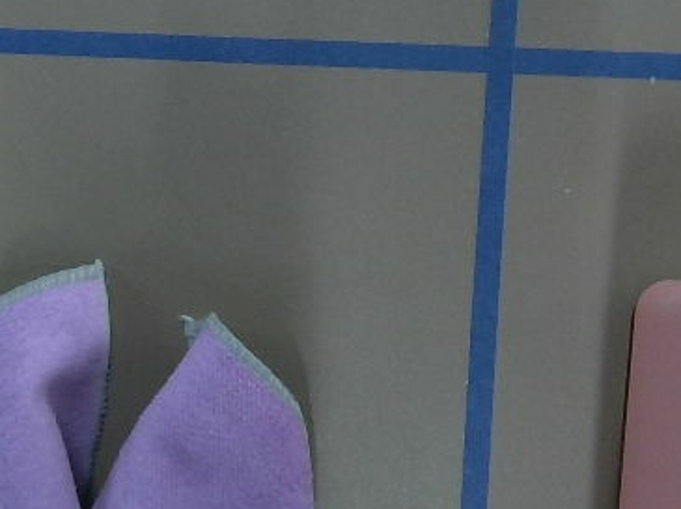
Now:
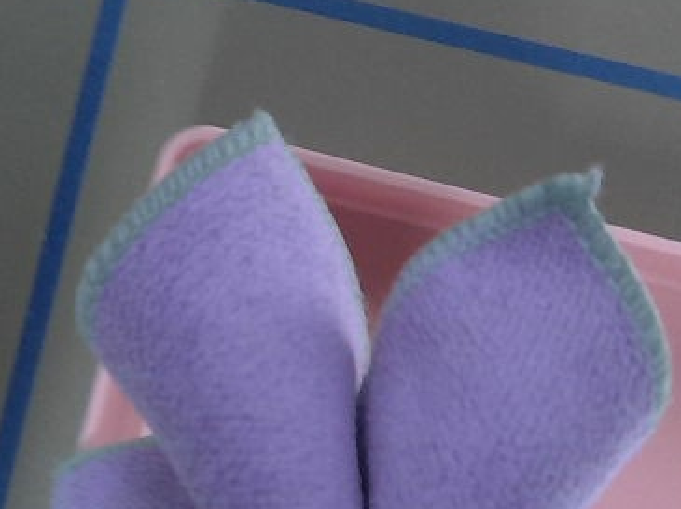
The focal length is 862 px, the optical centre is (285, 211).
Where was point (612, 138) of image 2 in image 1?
out of view
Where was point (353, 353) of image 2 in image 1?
moved
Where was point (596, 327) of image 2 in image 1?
moved
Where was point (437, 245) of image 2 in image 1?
moved
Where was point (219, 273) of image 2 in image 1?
moved
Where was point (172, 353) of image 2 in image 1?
moved
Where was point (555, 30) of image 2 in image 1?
out of view
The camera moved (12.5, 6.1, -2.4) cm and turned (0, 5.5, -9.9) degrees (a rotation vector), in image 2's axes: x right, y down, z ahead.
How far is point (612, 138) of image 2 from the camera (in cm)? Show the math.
In image 1: out of view, so can't triangulate
Estimated depth ≈ 36.8 cm
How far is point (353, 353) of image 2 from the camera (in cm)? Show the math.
In image 1: it moved, so can't triangulate
Estimated depth ≈ 11.6 cm
